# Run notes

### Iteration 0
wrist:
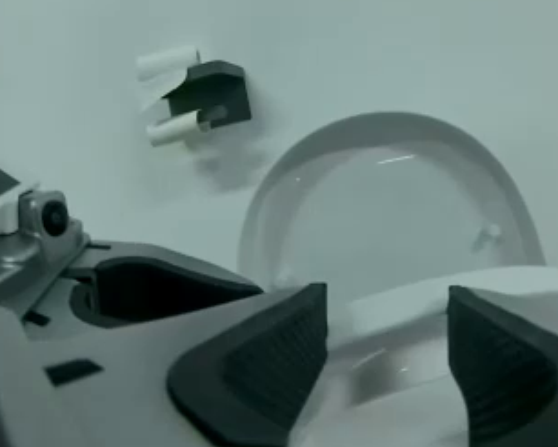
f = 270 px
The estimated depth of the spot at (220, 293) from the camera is 7 inches.
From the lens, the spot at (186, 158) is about 22 inches away.

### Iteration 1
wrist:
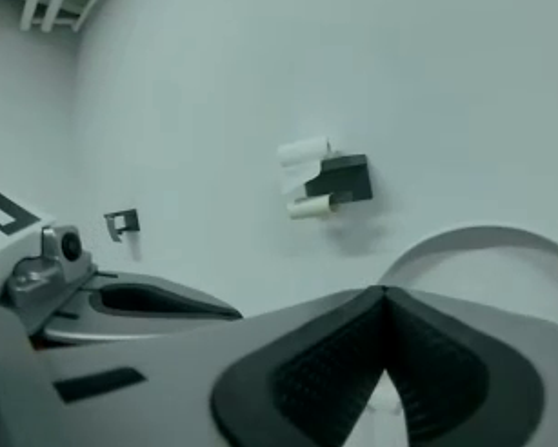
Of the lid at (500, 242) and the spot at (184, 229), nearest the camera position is the lid at (500, 242).
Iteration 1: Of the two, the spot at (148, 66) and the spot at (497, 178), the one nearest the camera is the spot at (497, 178).
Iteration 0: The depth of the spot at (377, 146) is 11 inches.
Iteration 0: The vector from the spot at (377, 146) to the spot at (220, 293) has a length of 9 inches.
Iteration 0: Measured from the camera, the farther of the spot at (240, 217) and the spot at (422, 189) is the spot at (240, 217).
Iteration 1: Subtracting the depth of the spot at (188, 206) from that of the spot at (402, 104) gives -21 inches.
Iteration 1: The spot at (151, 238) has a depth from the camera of 49 inches.
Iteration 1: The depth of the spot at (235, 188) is 32 inches.
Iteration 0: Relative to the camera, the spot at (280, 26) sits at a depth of 17 inches.
